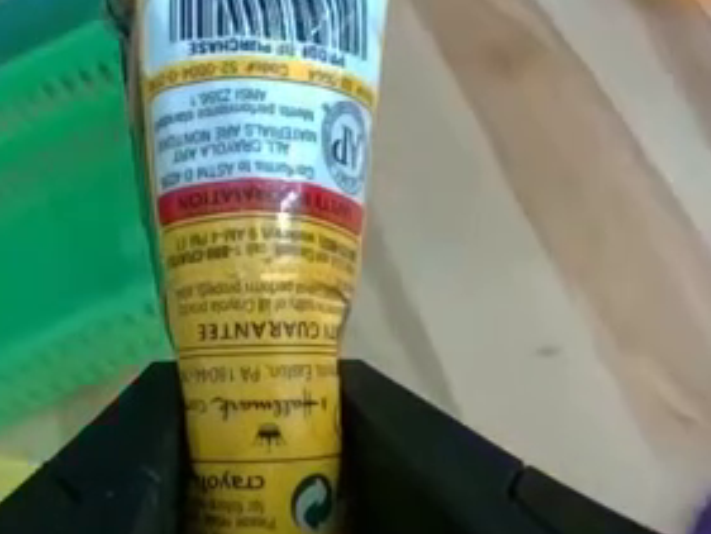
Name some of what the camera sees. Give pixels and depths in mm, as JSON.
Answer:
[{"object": "yellow crayon box", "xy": [249, 173], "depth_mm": 94}]

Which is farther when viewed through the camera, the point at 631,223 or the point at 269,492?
the point at 631,223

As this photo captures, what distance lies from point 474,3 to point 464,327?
5.37 inches

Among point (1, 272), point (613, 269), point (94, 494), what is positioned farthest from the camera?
point (1, 272)

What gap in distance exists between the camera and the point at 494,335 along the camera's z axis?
0.864ft

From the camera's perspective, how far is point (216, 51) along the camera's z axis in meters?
0.09

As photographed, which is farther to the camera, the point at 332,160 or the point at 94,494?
the point at 332,160

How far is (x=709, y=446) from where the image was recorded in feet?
0.79

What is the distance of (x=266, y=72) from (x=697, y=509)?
188mm

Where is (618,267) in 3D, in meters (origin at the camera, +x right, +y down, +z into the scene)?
(0.078, 0.000, 0.270)

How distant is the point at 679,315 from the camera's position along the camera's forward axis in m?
0.26

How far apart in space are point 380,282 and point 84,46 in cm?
13.0

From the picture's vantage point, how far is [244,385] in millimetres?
90

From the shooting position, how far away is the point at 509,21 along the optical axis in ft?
1.06

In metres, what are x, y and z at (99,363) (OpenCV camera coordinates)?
(-0.080, 0.030, 0.250)

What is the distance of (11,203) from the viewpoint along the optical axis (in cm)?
30.8

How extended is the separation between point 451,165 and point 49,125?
14.6 cm

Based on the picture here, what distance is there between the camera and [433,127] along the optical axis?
0.999 feet
